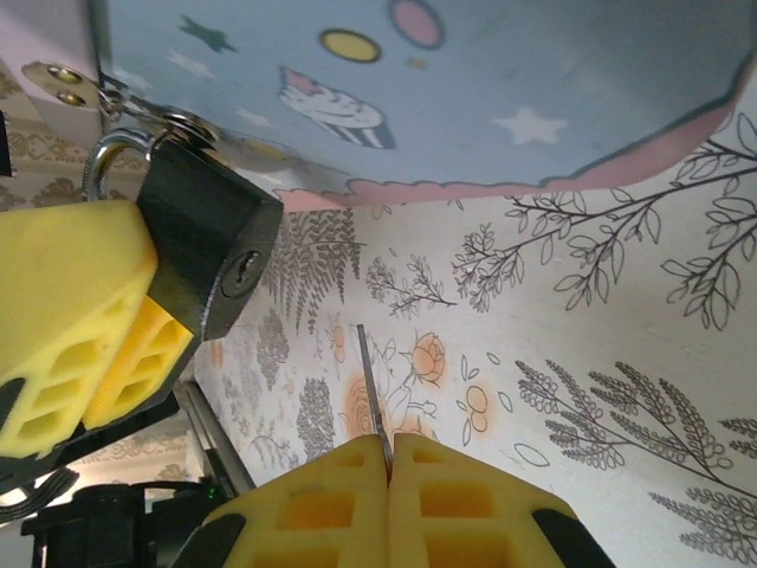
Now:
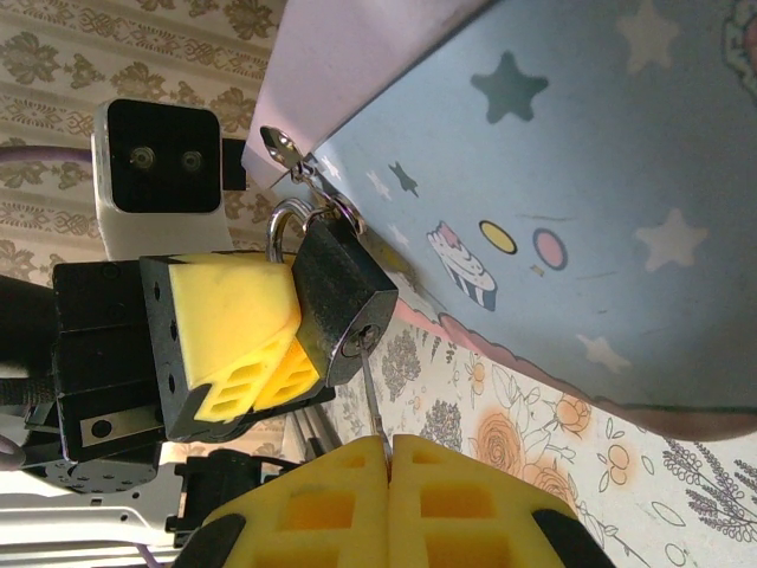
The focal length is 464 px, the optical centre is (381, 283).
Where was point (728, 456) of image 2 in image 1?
[581, 369]
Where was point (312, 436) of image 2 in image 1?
[210, 446]
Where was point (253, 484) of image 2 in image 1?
[134, 517]
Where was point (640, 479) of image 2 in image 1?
[500, 421]
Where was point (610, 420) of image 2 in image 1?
[464, 358]
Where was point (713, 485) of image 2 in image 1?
[571, 409]
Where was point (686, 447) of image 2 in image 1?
[540, 370]
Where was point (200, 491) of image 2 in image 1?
[62, 546]
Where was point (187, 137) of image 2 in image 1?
out of view
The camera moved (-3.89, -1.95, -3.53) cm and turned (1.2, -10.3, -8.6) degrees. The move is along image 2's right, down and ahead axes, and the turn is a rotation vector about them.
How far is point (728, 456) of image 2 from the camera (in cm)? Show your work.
Match in image 1: (581, 369)
Lens distortion: small
Corrected for the turn = (581, 369) rotated by (-1.2, 10.3, 8.6) degrees = (672, 427)
Disparity in x = 672 - 728 = -56 px
Pixels from centre = 672 - 381 = 291 px
Depth = (focal length · move right - pixels from centre · move ahead) / disparity = (464 · (-3.89) - 291 · (-3.53)) / (-56) = (-1804.96 - (-1027.23)) / (-56) = -777.73 / (-56) = 13.9 cm
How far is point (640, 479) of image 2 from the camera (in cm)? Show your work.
Match in image 1: (500, 421)
Lens distortion: small
Corrected for the turn = (500, 421) rotated by (-1.2, 10.3, 8.6) degrees = (570, 464)
Disparity in x = 570 - 640 = -70 px
Pixels from centre = 570 - 381 = 189 px
Depth = (focal length · move right - pixels from centre · move ahead) / disparity = (464 · (-3.89) - 189 · (-3.53)) / (-70) = (-1804.96 - (-667.17)) / (-70) = -1137.79 / (-70) = 16.3 cm
